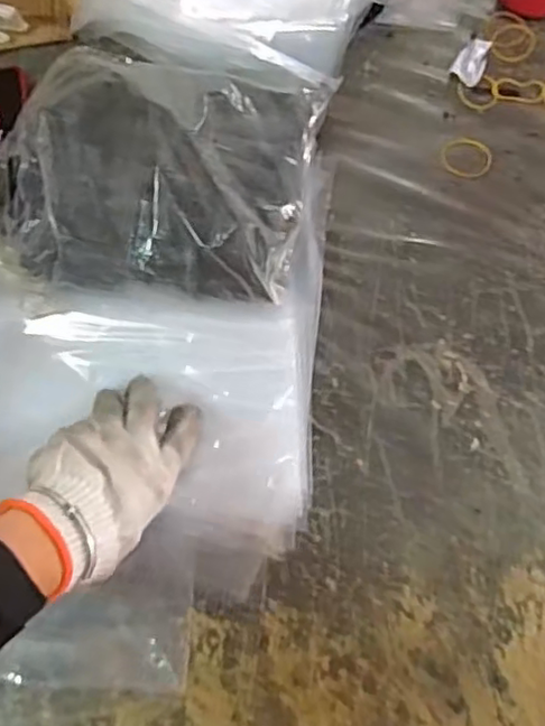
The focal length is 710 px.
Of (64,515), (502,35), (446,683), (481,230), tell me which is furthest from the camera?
(502,35)

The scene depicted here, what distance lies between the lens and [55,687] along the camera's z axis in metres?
0.49

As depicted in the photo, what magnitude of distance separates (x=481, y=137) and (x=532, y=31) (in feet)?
0.42

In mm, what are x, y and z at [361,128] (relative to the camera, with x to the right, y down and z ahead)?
(79, -210, 615)

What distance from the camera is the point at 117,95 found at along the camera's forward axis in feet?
1.83

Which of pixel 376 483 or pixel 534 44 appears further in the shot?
pixel 534 44

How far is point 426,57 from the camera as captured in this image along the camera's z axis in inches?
25.09

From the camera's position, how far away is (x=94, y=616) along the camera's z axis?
19.92 inches

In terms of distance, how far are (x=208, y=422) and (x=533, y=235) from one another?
0.30 meters

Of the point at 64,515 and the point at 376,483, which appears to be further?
the point at 376,483

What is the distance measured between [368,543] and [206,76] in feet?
1.27

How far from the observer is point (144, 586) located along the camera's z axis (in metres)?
0.51

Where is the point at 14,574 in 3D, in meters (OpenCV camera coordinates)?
(-0.131, 0.105, 0.368)

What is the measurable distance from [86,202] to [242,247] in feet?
0.44

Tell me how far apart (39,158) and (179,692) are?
0.40 m

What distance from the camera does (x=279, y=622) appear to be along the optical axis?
496 millimetres

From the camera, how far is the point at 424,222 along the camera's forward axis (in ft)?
1.91

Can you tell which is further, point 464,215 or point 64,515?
point 464,215

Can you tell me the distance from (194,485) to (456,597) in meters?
0.20

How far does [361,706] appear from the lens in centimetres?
47.6

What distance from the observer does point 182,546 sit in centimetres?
51.3

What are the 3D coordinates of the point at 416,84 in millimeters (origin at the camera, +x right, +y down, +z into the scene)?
(132, -255, 627)

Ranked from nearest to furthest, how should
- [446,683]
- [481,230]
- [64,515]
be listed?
[64,515]
[446,683]
[481,230]
